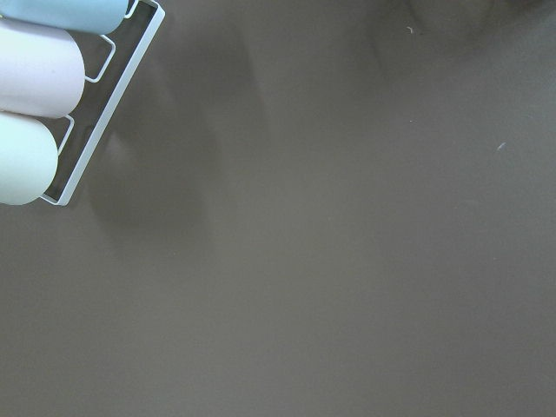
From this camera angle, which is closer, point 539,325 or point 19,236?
point 539,325

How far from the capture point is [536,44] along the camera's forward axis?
14.35 inches

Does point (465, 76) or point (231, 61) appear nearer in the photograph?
point (465, 76)

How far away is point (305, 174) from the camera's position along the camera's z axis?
0.39 m

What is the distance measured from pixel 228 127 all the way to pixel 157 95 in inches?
3.22

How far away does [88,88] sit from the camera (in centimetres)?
41.5

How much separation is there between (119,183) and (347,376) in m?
0.29

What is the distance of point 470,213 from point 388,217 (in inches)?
2.83

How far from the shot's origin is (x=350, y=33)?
1.269 ft

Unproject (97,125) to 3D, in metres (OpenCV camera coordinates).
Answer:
(-0.180, -0.085, 0.403)

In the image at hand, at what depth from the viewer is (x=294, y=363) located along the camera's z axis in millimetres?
377

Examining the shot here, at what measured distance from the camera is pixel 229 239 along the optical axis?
0.39 meters

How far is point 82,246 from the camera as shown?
41.1cm

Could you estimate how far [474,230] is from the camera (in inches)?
14.29

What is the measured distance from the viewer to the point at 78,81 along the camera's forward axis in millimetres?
323

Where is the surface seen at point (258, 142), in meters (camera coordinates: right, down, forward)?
(-0.019, -0.066, 0.393)

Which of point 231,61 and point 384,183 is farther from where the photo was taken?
point 231,61

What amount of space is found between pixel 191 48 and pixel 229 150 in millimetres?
113

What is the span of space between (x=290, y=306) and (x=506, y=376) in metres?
0.20

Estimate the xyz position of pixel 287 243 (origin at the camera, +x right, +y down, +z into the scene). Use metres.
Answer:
(0.009, 0.031, 0.384)

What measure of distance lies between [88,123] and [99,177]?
2.24 inches
